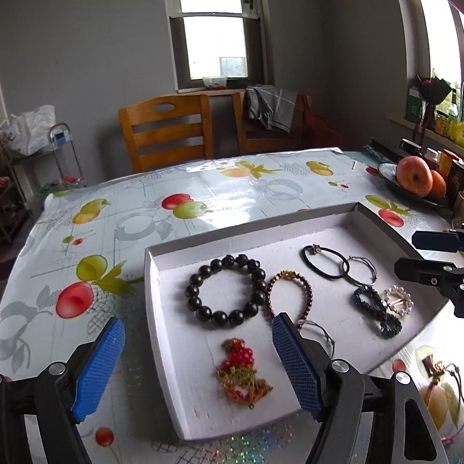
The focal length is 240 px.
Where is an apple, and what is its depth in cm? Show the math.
Location: (176, 199)
Opposite edges: (161, 206), (189, 194)
Size in the image = sqrt((189 - 161)^2 + (206 - 194)^2) = 30 px
Real size: about 5.4 cm
Distance from the camera = focal length * real size / size in the image = 240 * 5.4 / 30 = 43.2 cm
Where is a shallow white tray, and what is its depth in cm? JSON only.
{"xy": [189, 353], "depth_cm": 19.3}
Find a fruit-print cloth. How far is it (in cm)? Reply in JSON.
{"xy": [77, 273], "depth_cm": 28.6}
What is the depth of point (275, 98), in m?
0.950
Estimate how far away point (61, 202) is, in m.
0.457
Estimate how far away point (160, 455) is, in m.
0.129
